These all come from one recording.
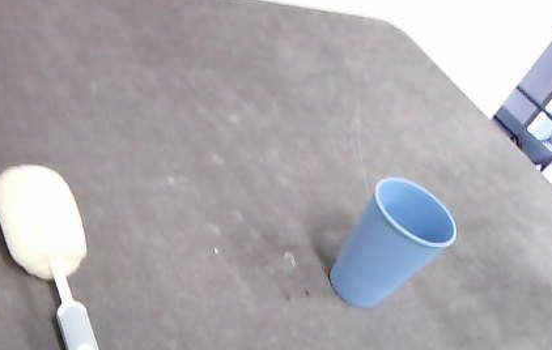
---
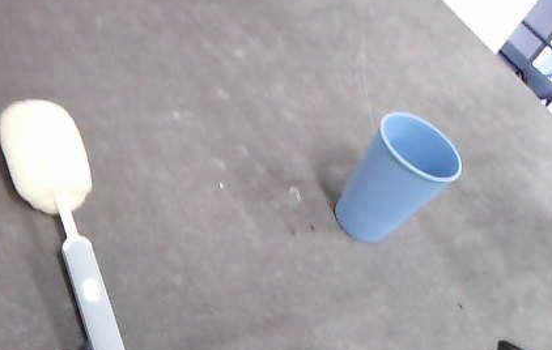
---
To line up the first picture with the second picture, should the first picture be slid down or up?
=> up
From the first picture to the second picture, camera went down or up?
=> down
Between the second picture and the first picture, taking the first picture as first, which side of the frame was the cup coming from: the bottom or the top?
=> the bottom
